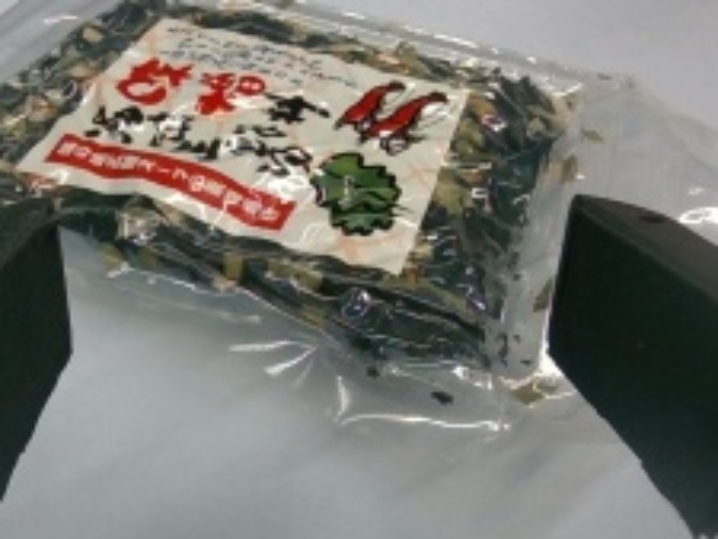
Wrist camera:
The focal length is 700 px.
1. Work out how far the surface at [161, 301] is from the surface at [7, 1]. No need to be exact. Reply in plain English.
19 centimetres or so.
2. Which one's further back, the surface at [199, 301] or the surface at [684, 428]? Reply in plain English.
That's the surface at [199, 301].
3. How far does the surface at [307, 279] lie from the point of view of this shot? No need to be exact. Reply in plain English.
The surface at [307, 279] sits about 18 centimetres away.
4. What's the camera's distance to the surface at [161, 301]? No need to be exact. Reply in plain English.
Maybe 19 centimetres.
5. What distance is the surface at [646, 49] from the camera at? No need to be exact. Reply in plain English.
Estimated at 31 centimetres.
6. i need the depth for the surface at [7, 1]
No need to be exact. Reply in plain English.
Approximately 29 centimetres.
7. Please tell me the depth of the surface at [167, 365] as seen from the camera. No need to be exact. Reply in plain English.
17 centimetres from the camera.
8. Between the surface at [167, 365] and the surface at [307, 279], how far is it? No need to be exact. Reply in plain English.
It comes to 4 centimetres.
